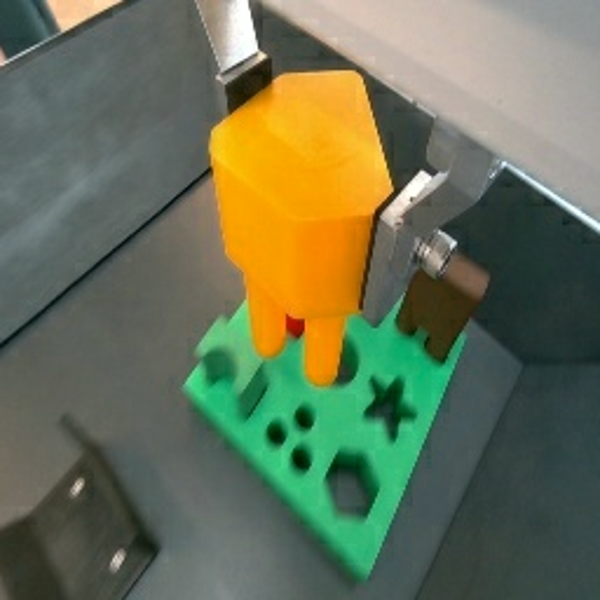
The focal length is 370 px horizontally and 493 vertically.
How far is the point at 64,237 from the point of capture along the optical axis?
19.28 inches

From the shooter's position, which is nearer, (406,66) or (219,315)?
(406,66)

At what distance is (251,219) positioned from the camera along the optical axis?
0.427 feet

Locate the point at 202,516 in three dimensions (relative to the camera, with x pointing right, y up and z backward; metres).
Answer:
(-0.096, -0.172, -0.385)

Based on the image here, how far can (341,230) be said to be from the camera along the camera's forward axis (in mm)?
115

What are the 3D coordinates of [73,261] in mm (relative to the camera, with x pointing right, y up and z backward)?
(-300, 39, -496)

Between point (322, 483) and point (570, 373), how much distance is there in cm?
30.2

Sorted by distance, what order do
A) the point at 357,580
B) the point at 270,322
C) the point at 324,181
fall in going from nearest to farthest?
the point at 324,181 → the point at 270,322 → the point at 357,580

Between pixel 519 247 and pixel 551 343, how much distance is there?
9.9 cm

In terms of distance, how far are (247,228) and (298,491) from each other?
26.7 cm

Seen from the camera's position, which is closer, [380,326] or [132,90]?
[380,326]

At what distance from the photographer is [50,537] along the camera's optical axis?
367 millimetres

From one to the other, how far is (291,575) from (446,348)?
0.237 meters

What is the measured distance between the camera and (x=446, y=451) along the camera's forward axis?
0.417m

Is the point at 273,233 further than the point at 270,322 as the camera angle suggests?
No

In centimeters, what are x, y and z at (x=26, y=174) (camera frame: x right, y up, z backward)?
(-34.4, 12.1, -46.8)

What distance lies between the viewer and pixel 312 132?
0.129 meters

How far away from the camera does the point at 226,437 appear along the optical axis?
15.21 inches

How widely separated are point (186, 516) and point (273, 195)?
1.146 feet

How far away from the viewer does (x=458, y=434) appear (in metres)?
0.425

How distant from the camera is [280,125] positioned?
13.1cm

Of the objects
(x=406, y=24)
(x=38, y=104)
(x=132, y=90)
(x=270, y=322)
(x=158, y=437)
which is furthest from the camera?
(x=132, y=90)

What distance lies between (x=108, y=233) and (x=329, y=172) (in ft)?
1.594
